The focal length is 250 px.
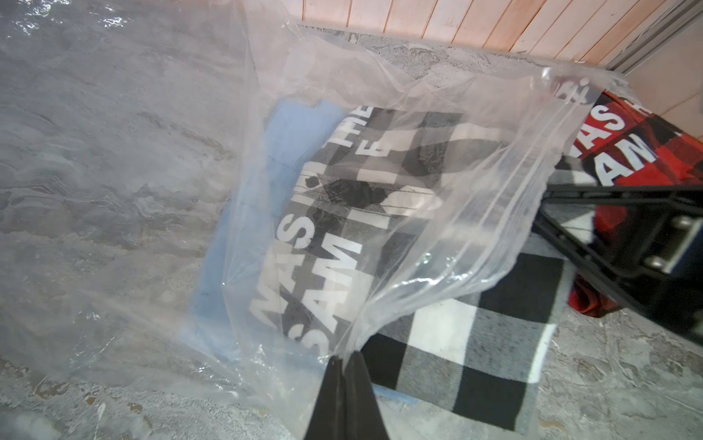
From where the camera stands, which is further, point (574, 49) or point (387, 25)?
point (574, 49)

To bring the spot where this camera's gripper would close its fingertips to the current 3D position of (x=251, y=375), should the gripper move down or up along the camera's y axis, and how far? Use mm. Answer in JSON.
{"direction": "down", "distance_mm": 69}

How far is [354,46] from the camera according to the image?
15.27 inches

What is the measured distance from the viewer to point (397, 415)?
22.9 centimetres

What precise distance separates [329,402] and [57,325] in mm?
273

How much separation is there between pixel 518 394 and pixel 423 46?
47.5cm

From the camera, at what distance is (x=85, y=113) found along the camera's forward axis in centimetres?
27.1

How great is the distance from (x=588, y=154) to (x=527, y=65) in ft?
1.387

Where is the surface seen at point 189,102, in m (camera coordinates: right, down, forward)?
(-0.191, -0.139, 0.300)

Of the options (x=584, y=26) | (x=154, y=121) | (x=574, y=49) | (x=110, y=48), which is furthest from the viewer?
(x=574, y=49)

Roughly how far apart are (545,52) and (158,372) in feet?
2.626

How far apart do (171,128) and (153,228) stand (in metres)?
0.115

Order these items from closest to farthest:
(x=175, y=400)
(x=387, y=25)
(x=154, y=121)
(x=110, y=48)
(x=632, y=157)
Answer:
(x=632, y=157)
(x=175, y=400)
(x=154, y=121)
(x=110, y=48)
(x=387, y=25)

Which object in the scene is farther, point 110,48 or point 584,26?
point 584,26

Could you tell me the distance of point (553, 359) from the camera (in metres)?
0.280

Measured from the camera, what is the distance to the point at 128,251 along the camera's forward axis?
0.233 metres

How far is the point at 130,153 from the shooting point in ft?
0.868

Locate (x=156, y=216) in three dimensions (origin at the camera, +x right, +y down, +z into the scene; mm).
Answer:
(-190, -7, 248)

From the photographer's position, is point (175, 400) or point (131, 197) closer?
point (175, 400)

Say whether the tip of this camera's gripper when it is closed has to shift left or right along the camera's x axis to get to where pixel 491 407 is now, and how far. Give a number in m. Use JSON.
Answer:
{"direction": "right", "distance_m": 0.086}

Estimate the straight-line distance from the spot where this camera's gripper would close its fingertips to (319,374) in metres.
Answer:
0.117

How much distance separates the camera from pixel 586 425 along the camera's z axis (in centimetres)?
26.3

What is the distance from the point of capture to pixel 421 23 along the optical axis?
0.442 meters

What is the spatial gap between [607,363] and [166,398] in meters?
0.470

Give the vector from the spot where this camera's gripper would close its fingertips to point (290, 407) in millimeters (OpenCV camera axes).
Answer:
(-45, 91, 108)

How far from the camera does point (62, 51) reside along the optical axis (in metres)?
0.291

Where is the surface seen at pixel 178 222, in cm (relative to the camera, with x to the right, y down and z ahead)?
(-17.0, -0.2, 25.0)
